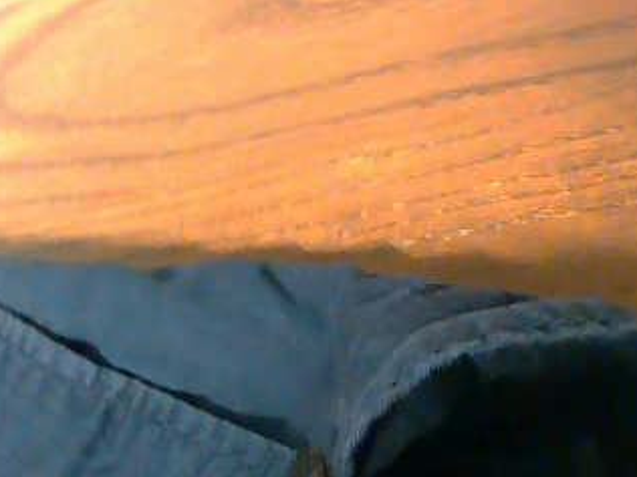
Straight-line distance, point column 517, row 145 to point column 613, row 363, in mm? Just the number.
54
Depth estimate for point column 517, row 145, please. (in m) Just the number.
0.137
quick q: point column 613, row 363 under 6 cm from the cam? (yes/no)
no
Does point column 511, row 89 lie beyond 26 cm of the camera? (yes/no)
no
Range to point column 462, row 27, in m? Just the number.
0.157
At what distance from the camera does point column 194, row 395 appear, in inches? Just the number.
5.6
